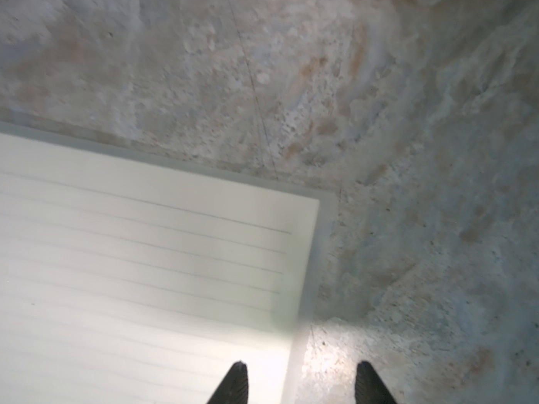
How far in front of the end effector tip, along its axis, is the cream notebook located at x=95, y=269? 3.8 centimeters ahead.
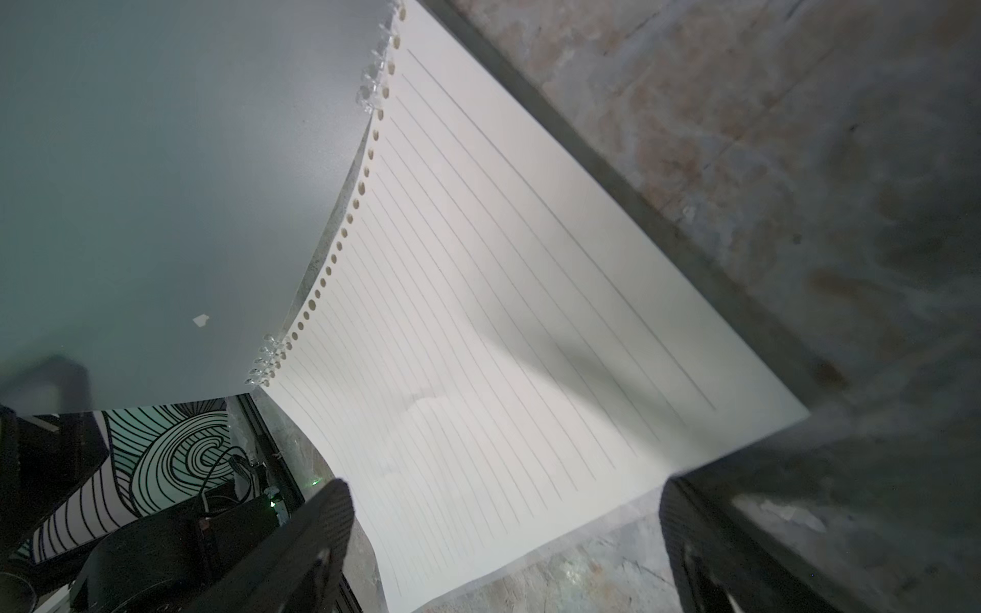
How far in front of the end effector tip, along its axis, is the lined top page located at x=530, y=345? 3.7 centimeters ahead.
